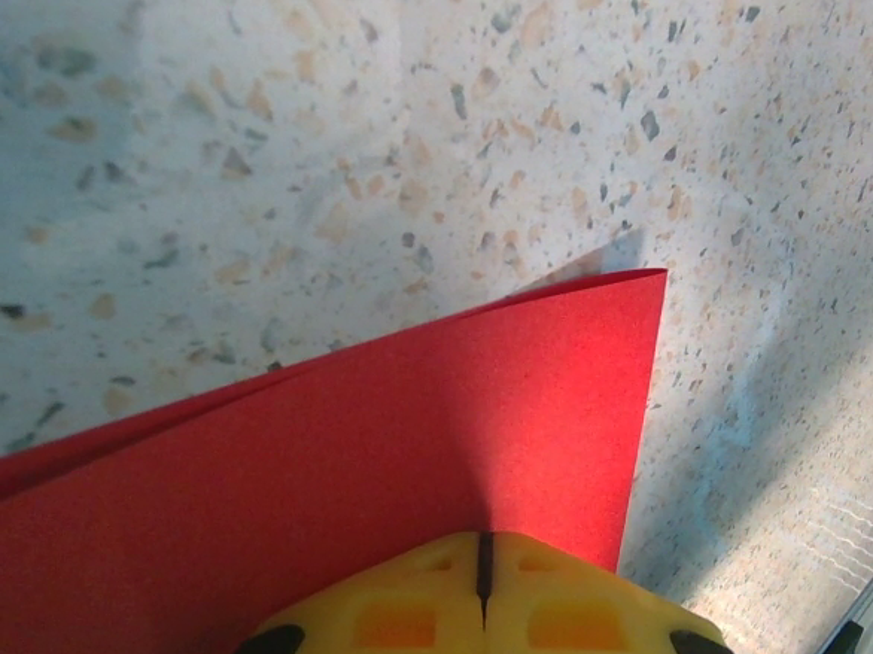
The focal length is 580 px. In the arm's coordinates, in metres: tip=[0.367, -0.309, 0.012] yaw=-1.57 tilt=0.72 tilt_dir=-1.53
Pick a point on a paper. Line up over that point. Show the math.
Paper: at (373, 456)
Going straight down, the gripper lands at: (477, 557)
Gap right in the image ≈ -0.017 m
Gap up in the image ≈ 0.029 m
Image right, in the arm's axes = (cos(yaw), sin(yaw)) = (cos(-1.57), sin(-1.57)) = (0.001, -1.000)
Image up, in the arm's axes = (-sin(yaw), cos(yaw)) = (1.000, 0.001)
Move = gap right × image right + gap up × image up = -0.017 × (0.001, -1.000) + 0.029 × (1.000, 0.001) = (0.029, 0.017) m
Goal = tip + move = (0.367, -0.309) + (0.029, 0.017) = (0.396, -0.292) m
Length of the move = √(0.029² + 0.017²) = 0.034 m
Already lined up (within 0.02 m)? 0.034 ≥ 0.02, so no
